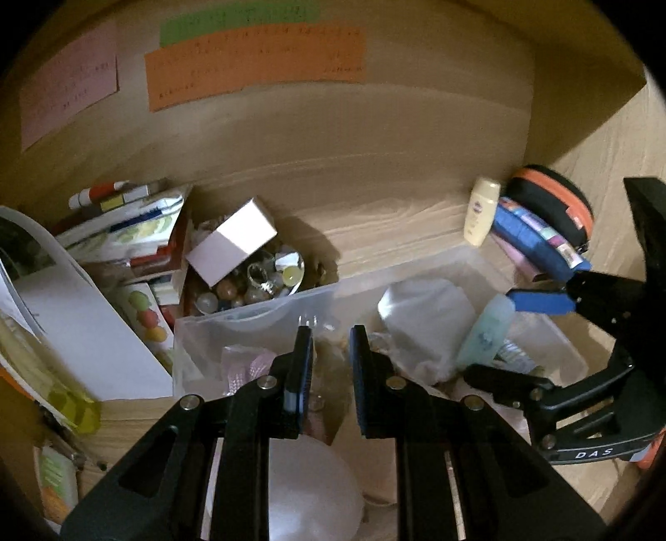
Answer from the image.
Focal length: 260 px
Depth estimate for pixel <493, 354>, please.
approximately 134 millimeters
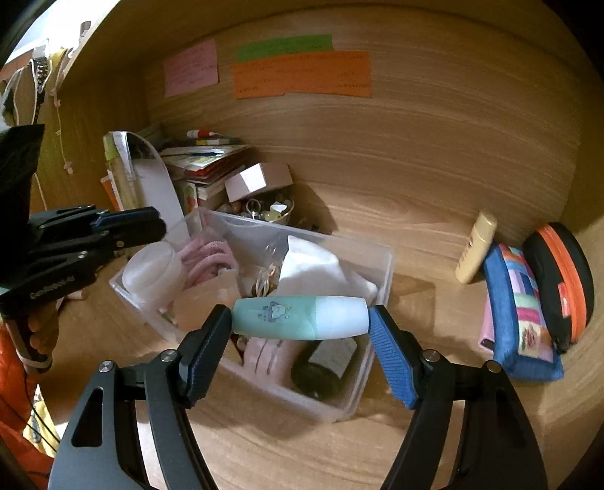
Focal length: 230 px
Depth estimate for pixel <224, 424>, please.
approximately 154 millimeters
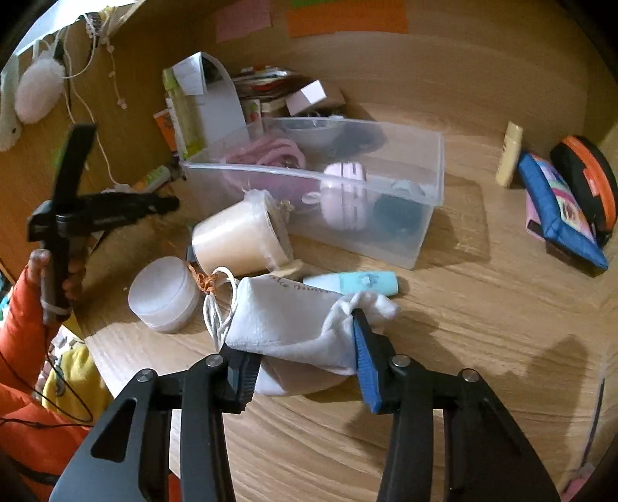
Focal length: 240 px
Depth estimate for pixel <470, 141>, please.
approximately 279 millimeters
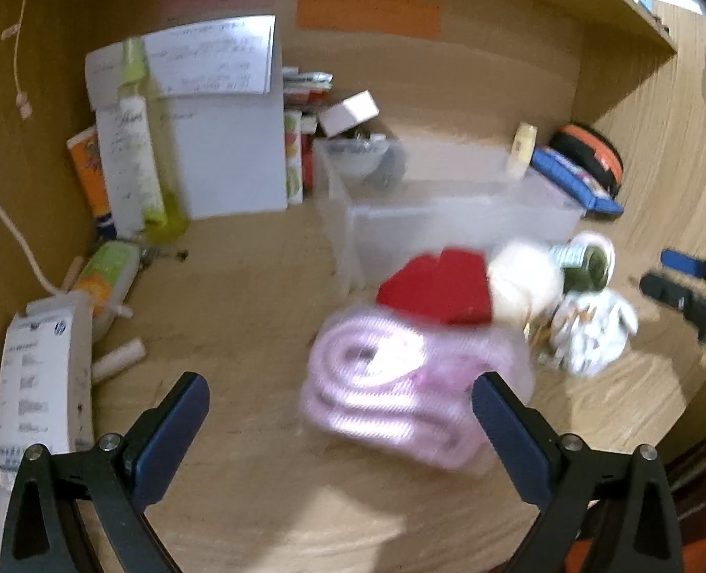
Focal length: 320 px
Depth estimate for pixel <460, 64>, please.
approximately 377 millimeters
